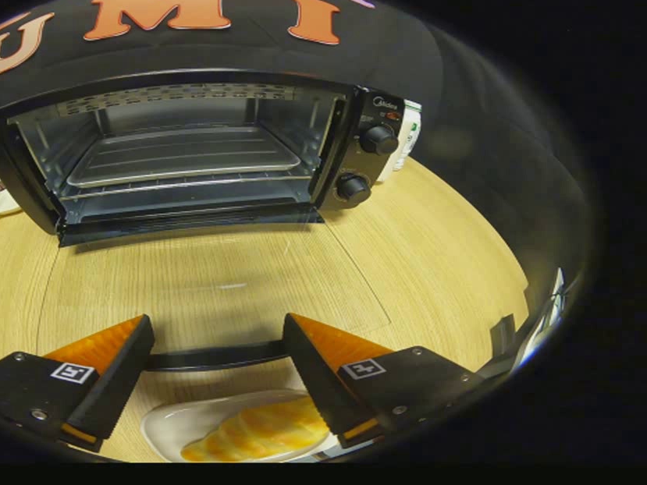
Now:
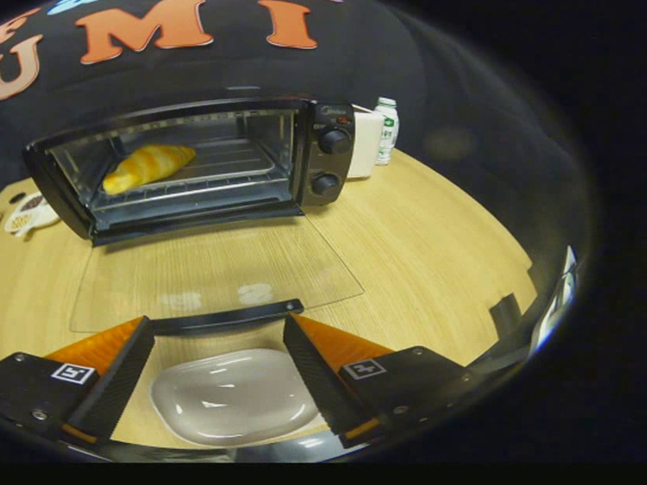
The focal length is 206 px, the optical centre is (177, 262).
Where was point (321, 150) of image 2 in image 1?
[361, 147]
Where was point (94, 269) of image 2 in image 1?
[61, 271]
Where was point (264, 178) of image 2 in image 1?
[284, 174]
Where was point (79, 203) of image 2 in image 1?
[44, 189]
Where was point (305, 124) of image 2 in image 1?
[350, 114]
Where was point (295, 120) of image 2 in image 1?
[337, 107]
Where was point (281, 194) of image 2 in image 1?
[297, 194]
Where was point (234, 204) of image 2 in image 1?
[241, 201]
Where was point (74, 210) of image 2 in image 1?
[37, 196]
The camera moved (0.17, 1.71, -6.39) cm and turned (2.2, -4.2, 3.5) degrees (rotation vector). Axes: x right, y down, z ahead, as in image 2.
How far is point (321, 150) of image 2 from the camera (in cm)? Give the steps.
Match in image 1: (361, 147)
Lens distortion: too large to triangulate
Depth by eye ≈ 16.3 cm
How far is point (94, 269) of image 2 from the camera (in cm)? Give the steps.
Match in image 1: (61, 271)
Lens distortion: too large to triangulate
Depth by eye ≈ 27.8 cm
